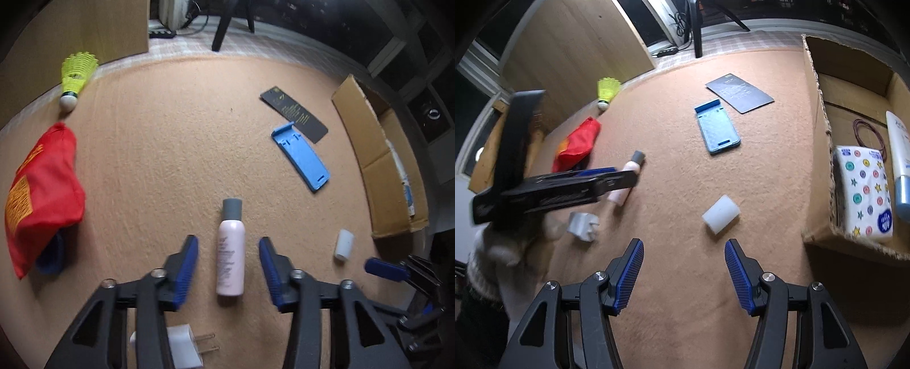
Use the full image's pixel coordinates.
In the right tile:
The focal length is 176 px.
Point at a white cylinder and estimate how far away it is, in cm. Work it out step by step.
Pixel: (721, 214)
Edges: (709, 226), (733, 202)
Size in the image = √((733 − 709)² + (226 − 202)²) = 34 px
True size ≈ 2.8 cm
Distance = focal length × true size / size in the image = 176 × 2.8 / 34 = 14.5 cm
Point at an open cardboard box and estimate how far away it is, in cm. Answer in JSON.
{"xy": [821, 127], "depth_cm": 8.9}
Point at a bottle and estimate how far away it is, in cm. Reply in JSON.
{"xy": [619, 195], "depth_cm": 19.3}
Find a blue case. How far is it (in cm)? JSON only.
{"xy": [716, 129], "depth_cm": 18.4}
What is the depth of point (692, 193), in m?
0.17
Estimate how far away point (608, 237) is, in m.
0.20
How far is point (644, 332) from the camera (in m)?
0.14
